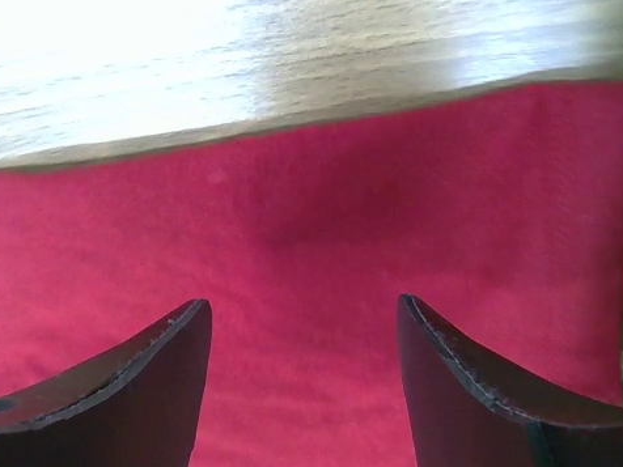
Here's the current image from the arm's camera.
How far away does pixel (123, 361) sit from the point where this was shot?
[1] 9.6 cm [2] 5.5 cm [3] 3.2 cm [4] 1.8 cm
1
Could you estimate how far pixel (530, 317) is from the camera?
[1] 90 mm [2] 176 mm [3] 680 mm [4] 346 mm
2
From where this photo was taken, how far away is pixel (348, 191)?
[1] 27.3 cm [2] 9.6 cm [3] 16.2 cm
3
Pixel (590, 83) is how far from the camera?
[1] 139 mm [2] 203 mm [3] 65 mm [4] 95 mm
1
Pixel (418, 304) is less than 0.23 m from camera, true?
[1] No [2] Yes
2
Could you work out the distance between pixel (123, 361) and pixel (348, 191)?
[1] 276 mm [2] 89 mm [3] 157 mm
2
